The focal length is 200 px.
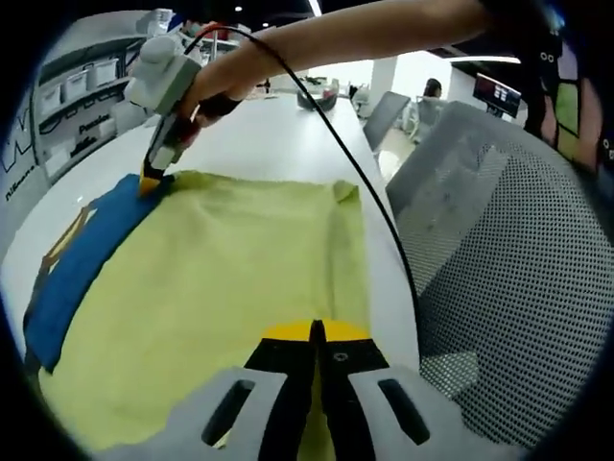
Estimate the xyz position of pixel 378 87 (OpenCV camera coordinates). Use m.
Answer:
(1.523, -3.229, 3.624)

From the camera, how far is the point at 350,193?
22.8 cm

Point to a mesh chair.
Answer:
(499, 287)

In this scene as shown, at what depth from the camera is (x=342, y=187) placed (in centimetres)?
23.0

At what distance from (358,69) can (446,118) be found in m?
5.00

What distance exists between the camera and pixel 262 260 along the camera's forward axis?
6.02 inches

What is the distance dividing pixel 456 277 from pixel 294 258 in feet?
0.44

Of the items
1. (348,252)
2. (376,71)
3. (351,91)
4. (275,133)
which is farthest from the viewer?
(376,71)

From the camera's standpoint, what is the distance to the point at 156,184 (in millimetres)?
198

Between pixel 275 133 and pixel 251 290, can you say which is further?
pixel 275 133

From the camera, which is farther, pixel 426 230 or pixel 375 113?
pixel 375 113

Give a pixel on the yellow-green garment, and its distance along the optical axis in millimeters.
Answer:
(230, 287), 131 millimeters

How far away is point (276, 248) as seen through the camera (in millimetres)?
164

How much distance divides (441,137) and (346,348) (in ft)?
0.83

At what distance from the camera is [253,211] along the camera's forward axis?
19.8 centimetres

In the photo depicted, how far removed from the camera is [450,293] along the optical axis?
128mm

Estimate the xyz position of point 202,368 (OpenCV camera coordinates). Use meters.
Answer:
(-0.062, 0.079, 0.084)

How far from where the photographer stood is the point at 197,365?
3.34 inches

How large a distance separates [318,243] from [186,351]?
130 mm
